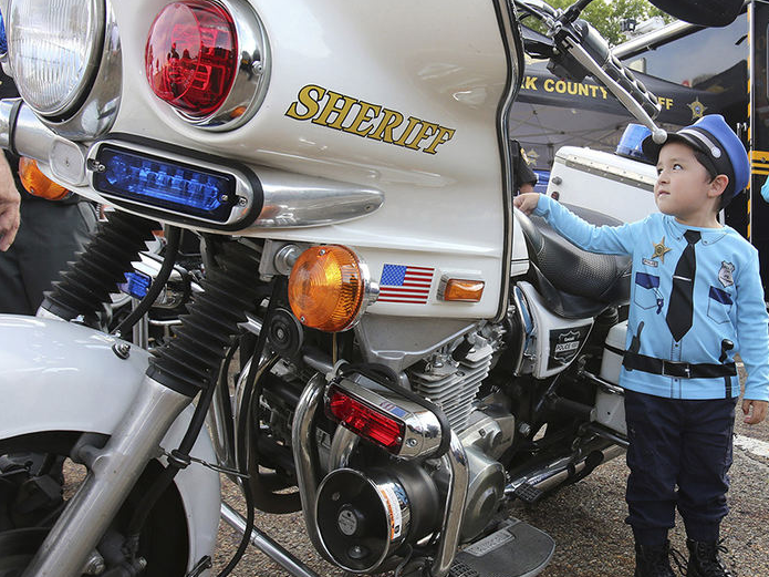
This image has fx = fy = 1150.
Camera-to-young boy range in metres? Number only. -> 2.24
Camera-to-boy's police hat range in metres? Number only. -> 2.25
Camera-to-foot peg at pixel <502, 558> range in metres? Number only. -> 1.98
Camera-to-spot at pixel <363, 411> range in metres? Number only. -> 1.74
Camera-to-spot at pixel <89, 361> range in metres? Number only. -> 1.67
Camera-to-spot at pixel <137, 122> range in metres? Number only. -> 1.64
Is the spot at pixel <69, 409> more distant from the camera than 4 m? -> nope
